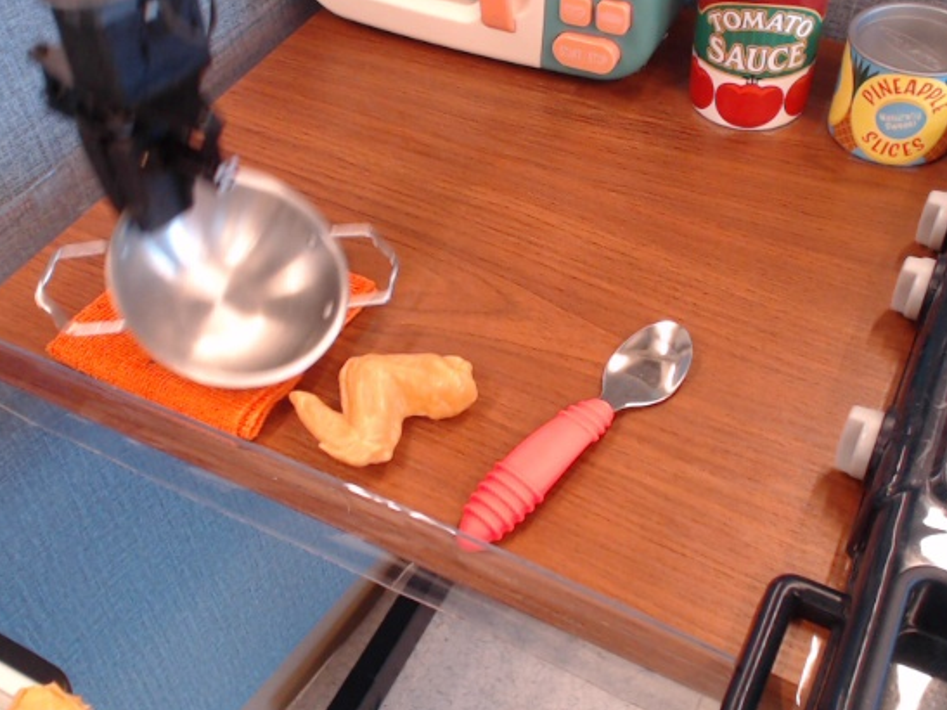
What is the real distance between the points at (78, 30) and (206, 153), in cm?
6.1
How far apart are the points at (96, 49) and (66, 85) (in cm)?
6.4
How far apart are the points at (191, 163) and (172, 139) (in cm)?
1.4
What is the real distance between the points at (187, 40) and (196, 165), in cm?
4.9
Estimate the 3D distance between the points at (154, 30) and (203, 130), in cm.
4.4
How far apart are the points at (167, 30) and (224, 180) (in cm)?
5.9
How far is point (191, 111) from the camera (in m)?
0.39
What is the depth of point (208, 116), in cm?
38.2
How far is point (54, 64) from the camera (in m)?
0.41
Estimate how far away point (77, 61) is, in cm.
39.1
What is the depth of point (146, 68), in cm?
39.1
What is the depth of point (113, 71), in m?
0.38
